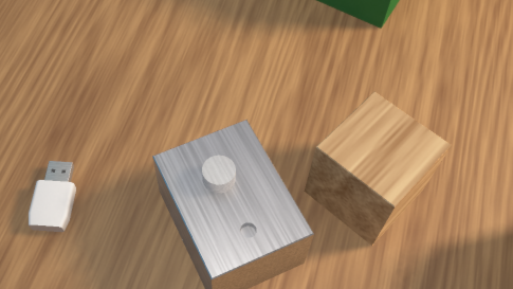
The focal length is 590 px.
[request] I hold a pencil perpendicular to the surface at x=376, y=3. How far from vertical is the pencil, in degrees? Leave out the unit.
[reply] 90
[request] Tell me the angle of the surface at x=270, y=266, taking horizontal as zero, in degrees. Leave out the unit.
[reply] 90
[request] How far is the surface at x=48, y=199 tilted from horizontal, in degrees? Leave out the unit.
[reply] 0
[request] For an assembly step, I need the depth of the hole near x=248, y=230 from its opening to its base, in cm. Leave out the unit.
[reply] 0.4
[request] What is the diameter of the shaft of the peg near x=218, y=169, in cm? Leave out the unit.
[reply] 1.5
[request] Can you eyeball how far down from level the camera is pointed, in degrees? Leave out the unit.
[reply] 58
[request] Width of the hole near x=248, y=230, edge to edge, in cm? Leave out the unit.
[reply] 0.7
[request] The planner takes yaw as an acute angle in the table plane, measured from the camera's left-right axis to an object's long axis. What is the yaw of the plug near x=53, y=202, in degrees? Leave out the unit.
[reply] 87
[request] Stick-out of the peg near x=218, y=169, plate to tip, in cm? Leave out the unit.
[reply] 0.8
